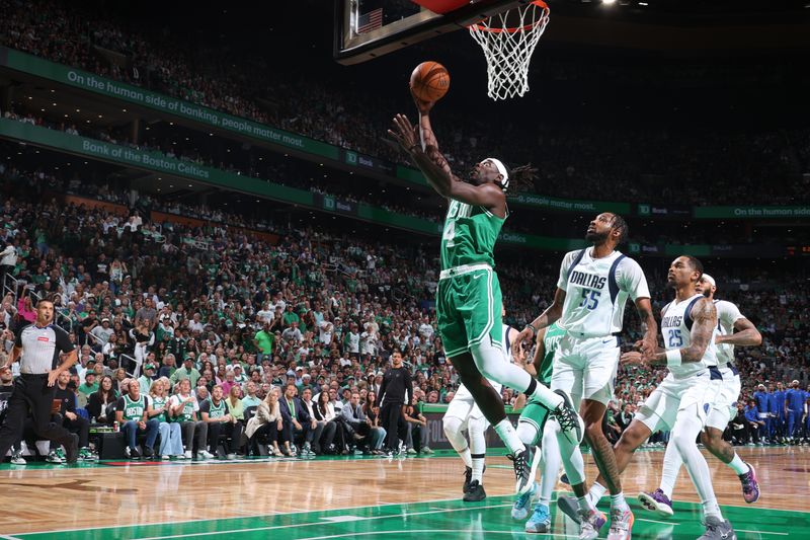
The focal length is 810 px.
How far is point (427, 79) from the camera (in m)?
5.805
